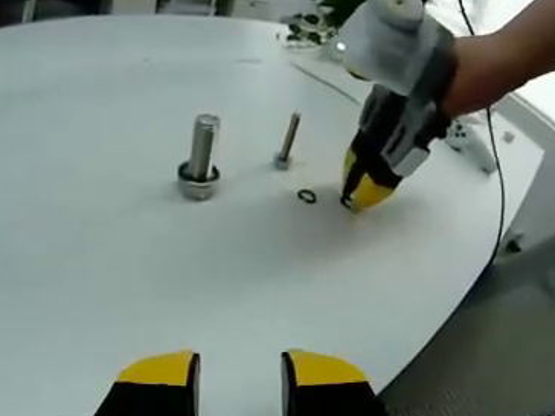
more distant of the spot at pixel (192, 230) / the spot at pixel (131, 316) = the spot at pixel (192, 230)
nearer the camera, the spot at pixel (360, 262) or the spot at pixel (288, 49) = the spot at pixel (360, 262)
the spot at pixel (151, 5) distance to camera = 2.277 meters
